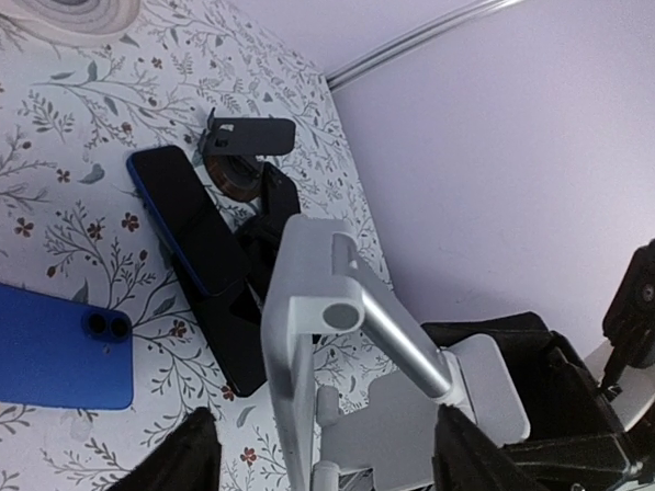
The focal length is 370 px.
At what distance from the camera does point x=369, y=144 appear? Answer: That's 32.1 inches.
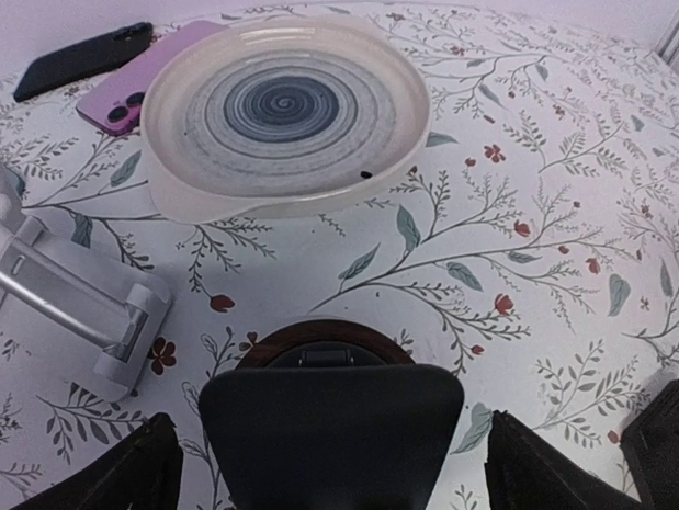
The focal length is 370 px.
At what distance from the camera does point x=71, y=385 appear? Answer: That's 5.8 inches.
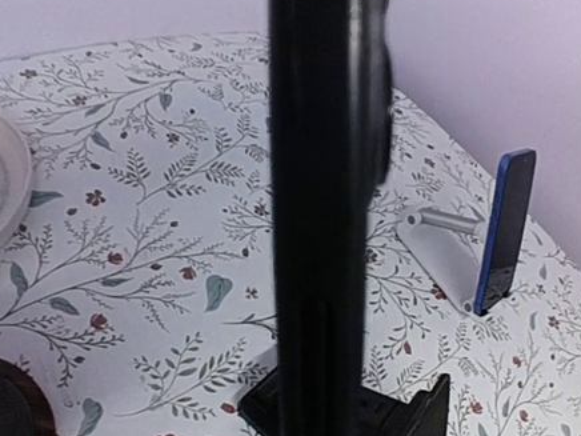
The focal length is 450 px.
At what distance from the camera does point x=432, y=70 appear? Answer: That's 26.3 inches.
